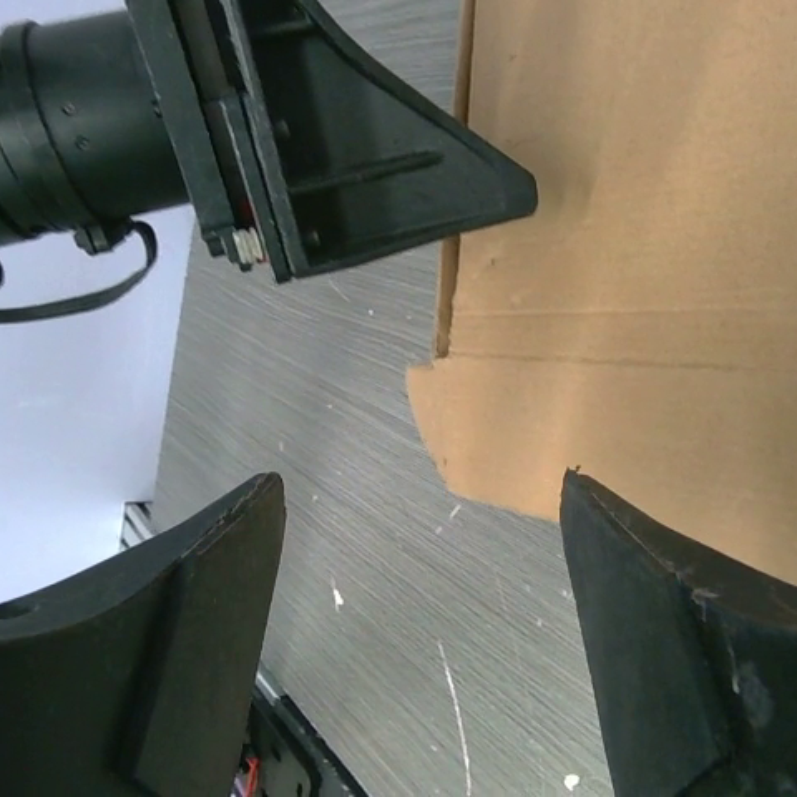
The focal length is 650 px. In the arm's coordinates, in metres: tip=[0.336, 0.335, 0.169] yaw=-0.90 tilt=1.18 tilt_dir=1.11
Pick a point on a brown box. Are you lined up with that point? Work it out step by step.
Brown box: at (721, 324)
Spot straight below the gripper: (621, 482)
Gap right in the picture ≈ 0.036 m
Gap up in the picture ≈ 0.045 m
Picture right, in the arm's axes = (cos(yaw), sin(yaw)) = (cos(-0.90), sin(-0.90)) = (0.622, -0.783)
Picture up, in the arm's axes = (-sin(yaw), cos(yaw)) = (0.783, 0.622)
Move = gap right × picture right + gap up × picture up = 0.036 × (0.622, -0.783) + 0.045 × (0.783, 0.622) = (0.058, 0.000) m
Goal = tip + move = (0.336, 0.335) + (0.058, 0.000) = (0.394, 0.335) m
Distance to move = √(0.058² + 0.000²) = 0.058 m
Lined up (within 0.02 m)? 0.058 ≥ 0.02, so no
